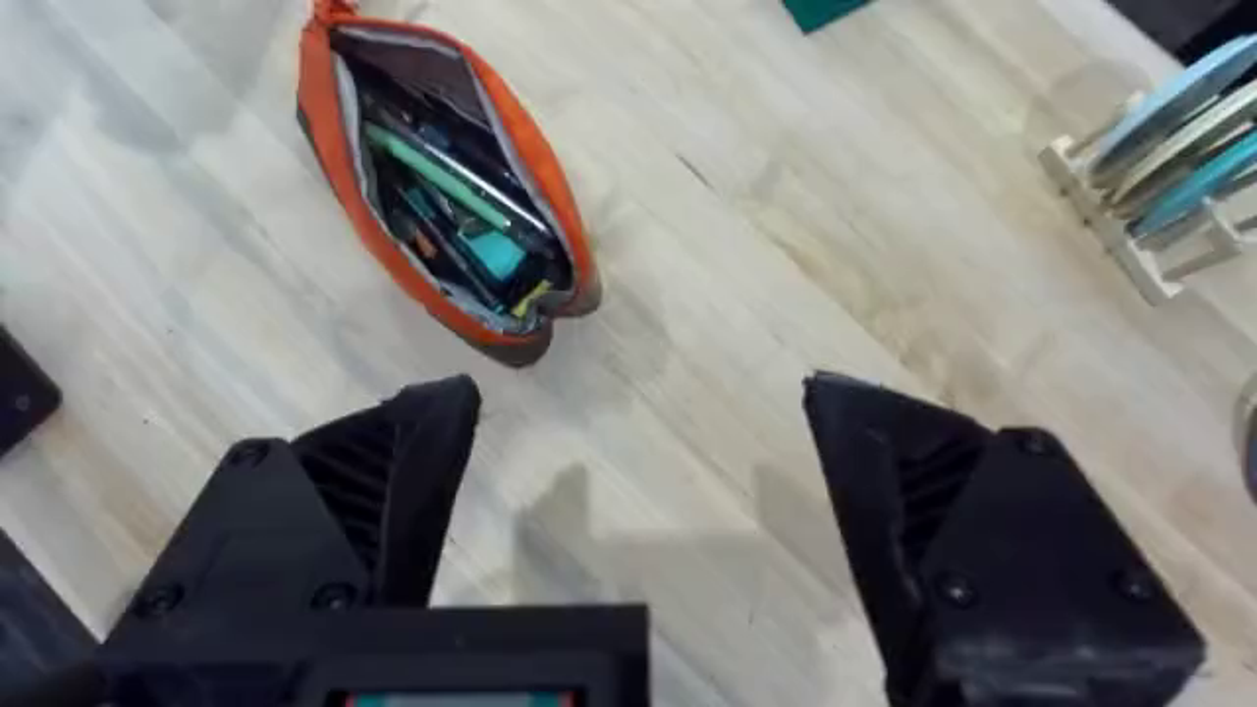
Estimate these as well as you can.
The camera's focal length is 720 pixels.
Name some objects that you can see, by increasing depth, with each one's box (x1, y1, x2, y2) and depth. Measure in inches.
- blue plate: [1131, 132, 1257, 238], 15.4 in
- blue plate: [1090, 35, 1257, 183], 15.5 in
- beige plate: [1110, 81, 1257, 216], 15.9 in
- black plastic object: [0, 326, 61, 456], 16.4 in
- orange pencil case: [299, 0, 601, 365], 16.7 in
- green pen: [365, 122, 513, 232], 16.8 in

